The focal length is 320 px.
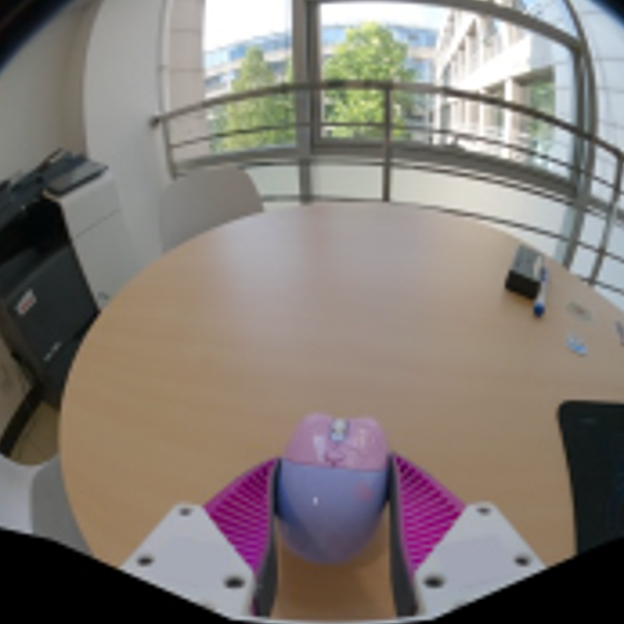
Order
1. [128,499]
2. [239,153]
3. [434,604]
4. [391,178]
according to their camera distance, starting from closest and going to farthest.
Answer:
[434,604], [128,499], [391,178], [239,153]

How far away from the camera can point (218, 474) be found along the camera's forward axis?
20.4 cm

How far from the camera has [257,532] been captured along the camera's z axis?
82 mm

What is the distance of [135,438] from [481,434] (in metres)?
0.295

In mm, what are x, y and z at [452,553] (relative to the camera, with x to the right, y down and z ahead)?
(39, 67, 62)

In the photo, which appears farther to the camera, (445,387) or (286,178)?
(286,178)

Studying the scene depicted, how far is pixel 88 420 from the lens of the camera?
245mm

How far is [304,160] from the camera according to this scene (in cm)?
155.2

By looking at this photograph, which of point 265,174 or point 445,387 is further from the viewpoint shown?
point 265,174

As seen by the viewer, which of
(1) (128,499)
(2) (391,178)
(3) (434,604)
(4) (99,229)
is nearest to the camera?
(3) (434,604)

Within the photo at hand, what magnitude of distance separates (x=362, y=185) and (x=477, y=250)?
1.205m

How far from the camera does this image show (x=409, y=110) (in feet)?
3.998

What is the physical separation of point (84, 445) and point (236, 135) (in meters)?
1.789

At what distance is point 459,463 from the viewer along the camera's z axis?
7.67 inches

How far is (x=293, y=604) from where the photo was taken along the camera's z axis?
4.90 inches

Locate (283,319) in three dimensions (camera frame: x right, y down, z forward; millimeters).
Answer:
(-32, 8, 352)

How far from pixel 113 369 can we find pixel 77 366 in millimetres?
75

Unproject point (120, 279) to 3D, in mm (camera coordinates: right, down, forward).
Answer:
(-796, -155, 1135)

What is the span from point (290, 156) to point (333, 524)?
1.751 metres

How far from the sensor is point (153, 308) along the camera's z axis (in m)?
0.399

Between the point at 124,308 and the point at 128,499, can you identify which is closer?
the point at 128,499

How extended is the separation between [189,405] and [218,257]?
0.988 ft

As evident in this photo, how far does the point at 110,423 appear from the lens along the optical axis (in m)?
0.243
